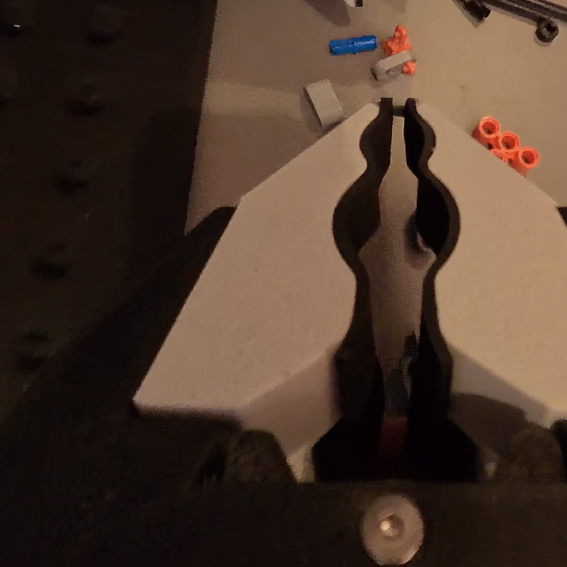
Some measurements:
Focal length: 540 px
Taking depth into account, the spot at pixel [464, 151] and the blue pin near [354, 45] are 8.6 cm apart.
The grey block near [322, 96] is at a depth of 16.5 cm.
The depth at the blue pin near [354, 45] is 16.7 cm.
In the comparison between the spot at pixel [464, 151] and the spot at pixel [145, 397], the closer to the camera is the spot at pixel [145, 397].
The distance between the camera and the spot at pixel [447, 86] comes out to 17.0 cm.
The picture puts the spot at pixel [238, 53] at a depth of 17.4 cm.
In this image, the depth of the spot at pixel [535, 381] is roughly 6.6 cm.
